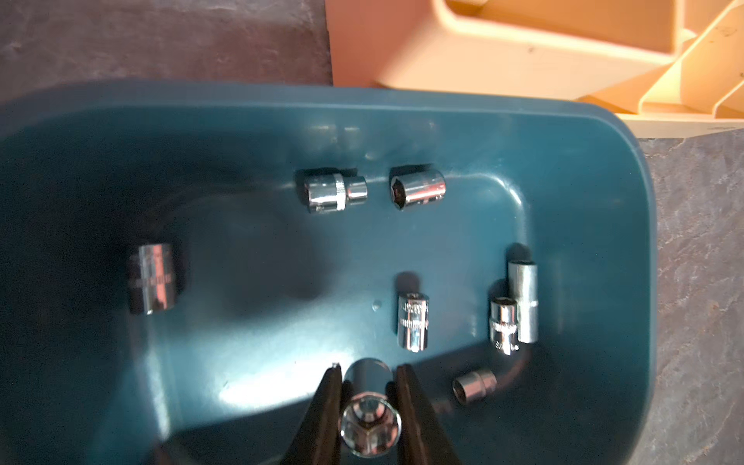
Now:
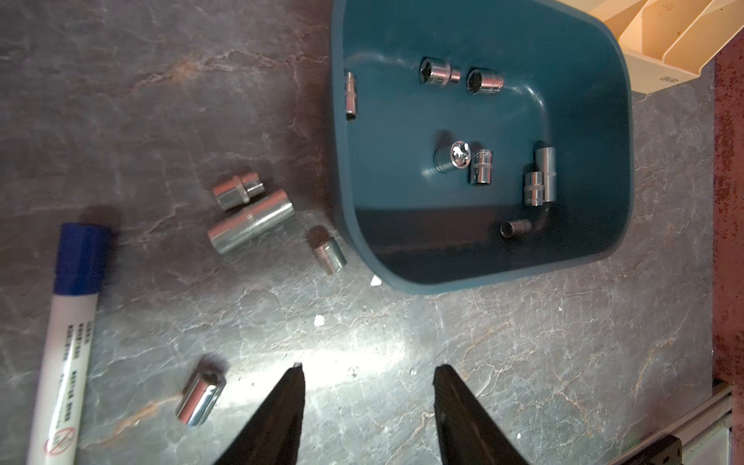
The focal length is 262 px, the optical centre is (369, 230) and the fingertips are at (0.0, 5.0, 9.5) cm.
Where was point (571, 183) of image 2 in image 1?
[561, 315]
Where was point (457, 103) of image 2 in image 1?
[373, 223]
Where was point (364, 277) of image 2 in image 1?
out of view
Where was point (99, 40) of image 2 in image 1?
out of view
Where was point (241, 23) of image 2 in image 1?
out of view
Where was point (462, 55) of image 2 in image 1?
[374, 159]
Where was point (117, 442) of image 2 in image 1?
out of view
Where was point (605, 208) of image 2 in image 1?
[611, 379]
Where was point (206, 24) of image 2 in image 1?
out of view
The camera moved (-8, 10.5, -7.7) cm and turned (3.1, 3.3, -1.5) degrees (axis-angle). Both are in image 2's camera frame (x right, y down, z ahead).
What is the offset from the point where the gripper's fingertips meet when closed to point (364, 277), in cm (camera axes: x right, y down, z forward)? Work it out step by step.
Match in image 1: out of view, so can't triangulate
Depth by eye ~ 19.2 cm
Right of the camera ~ -0.4 cm
Down from the camera ~ 3.2 cm
From the fingertips = (right, down, depth) - fingertips = (-0.4, 3.2, 19.2) - (0.0, 5.0, 9.5) = (-0.4, -1.8, 9.7) cm
Would the fingertips close on that exact spot? no
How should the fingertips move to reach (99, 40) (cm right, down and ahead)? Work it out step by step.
Match in image 1: out of view, so can't triangulate
Depth by eye ~ 13.5 cm
Right of the camera ~ -14.0 cm
Down from the camera ~ -9.3 cm
From the fingertips = (right, down, depth) - fingertips = (-14.0, -9.3, 13.5) - (0.0, 5.0, 9.5) = (-14.0, -14.3, 4.0) cm
Would the fingertips close on that exact spot? no
